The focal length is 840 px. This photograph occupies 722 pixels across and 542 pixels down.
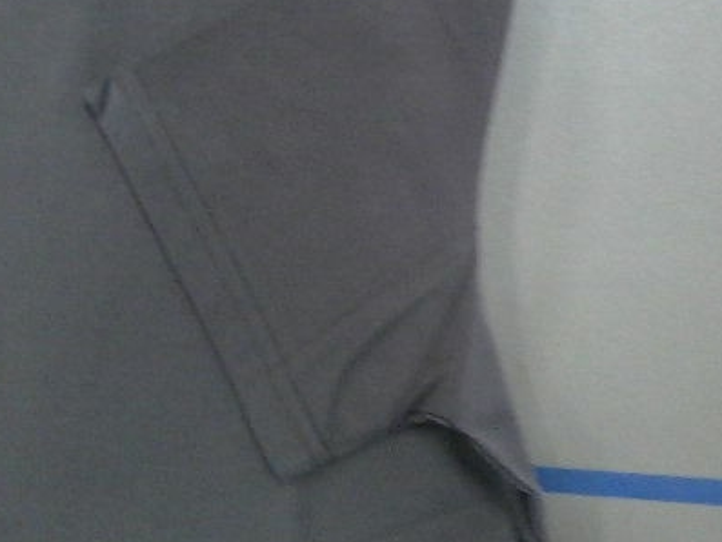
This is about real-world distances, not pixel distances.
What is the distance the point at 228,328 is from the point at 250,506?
68 millimetres

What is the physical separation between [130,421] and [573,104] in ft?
0.696

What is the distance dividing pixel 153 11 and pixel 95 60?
0.100ft

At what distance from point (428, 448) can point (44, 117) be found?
0.200m

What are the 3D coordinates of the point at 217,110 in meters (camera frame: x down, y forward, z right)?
(-0.064, 0.333, -0.057)

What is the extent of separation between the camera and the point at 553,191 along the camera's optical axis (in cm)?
32.0

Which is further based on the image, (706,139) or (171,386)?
(171,386)

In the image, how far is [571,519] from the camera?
1.056 feet

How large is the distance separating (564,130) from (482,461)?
0.427 feet

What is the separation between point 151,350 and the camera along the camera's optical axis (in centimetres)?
33.8

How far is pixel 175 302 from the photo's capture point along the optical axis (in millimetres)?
337

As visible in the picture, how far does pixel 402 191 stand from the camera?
1.067ft

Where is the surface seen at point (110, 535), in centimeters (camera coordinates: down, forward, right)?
(10.2, 34.1, -9.6)

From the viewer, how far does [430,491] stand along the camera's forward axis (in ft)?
1.065

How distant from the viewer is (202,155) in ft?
1.096

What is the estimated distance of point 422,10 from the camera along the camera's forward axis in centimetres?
32.4

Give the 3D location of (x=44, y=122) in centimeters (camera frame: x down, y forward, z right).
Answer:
(-6.0, 34.2, -12.6)

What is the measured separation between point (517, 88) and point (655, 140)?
57mm

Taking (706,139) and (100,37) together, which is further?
(100,37)

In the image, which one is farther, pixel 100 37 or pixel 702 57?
pixel 100 37

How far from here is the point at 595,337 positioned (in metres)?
0.320
